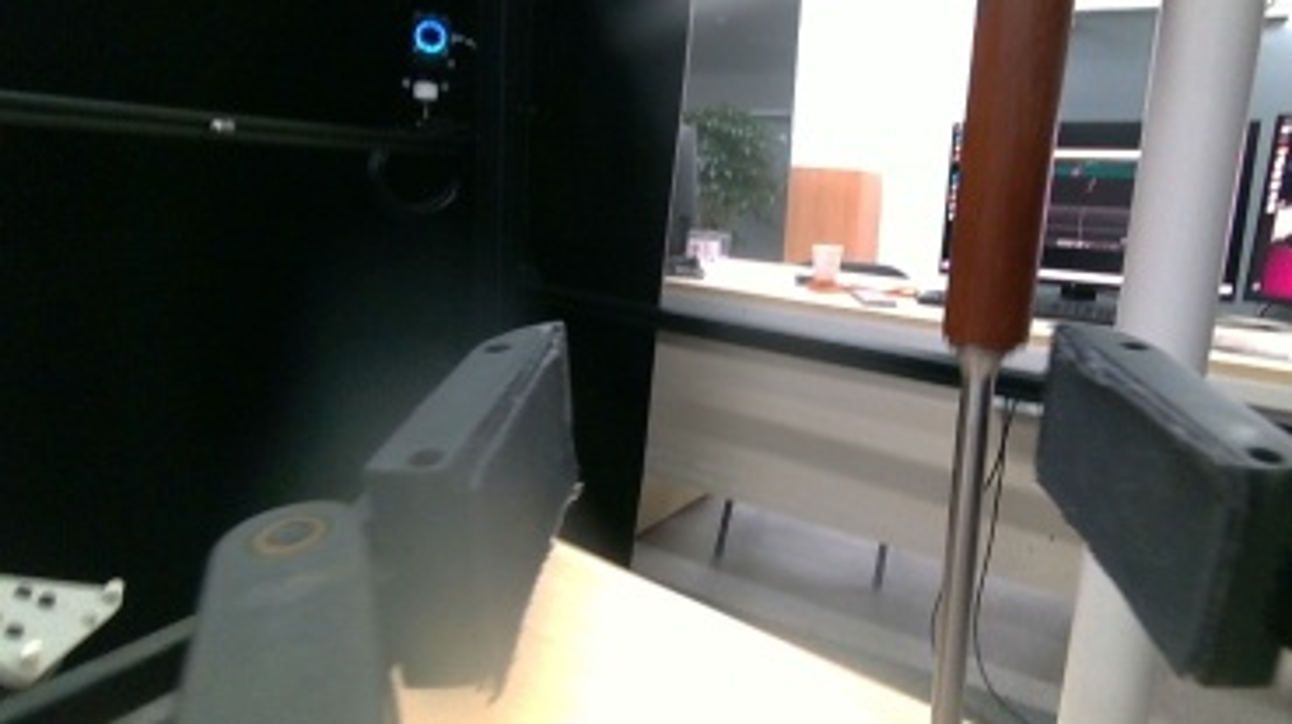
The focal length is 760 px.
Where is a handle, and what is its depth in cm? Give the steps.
Location: (1020, 117)
Edge pixels: (967, 120), (1054, 130)
Span in the image = √((1054 - 967)² + (130 - 120)²) = 88 px
Physical span ≈ 1.6 cm
Depth = focal length · physical span / span in the image = 760 · 1.6 / 88 = 13.8 cm
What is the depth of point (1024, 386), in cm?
102.6
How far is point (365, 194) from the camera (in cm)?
135.0
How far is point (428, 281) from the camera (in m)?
1.495
